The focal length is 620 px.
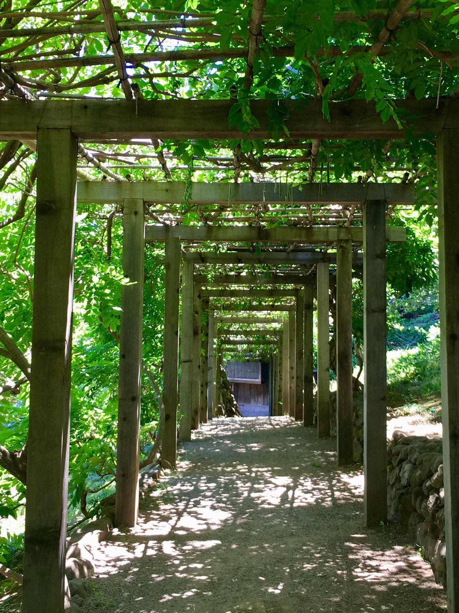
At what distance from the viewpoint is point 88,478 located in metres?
9.06

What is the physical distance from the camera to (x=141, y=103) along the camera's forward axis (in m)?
3.34

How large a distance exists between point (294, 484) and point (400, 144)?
5097 mm

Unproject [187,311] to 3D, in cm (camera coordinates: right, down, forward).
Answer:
(-75, 9, 1087)

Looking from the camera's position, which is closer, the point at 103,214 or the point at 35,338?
the point at 35,338

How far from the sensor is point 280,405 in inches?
879

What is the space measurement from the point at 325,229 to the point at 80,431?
4.21 metres

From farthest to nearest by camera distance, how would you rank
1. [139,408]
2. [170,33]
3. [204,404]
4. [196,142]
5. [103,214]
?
[204,404]
[103,214]
[139,408]
[196,142]
[170,33]

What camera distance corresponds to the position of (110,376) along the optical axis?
23.9 ft

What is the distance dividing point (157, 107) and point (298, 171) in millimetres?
2490

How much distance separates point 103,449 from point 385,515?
3.13 m

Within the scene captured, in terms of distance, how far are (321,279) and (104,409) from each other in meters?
4.50

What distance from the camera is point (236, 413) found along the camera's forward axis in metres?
26.1

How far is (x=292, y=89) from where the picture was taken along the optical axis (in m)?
3.42

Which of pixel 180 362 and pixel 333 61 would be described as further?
pixel 180 362

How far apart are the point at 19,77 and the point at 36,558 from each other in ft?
7.98

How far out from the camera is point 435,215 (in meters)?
5.16

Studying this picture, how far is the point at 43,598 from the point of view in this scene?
9.71 ft

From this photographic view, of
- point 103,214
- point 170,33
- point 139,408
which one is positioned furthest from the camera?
point 103,214

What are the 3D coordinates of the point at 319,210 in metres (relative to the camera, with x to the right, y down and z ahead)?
(1.14, -1.22, 7.82)

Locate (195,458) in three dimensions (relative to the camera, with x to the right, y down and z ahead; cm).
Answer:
(-54, 236, 962)

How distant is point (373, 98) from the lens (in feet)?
9.10

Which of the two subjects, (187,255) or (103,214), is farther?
(187,255)
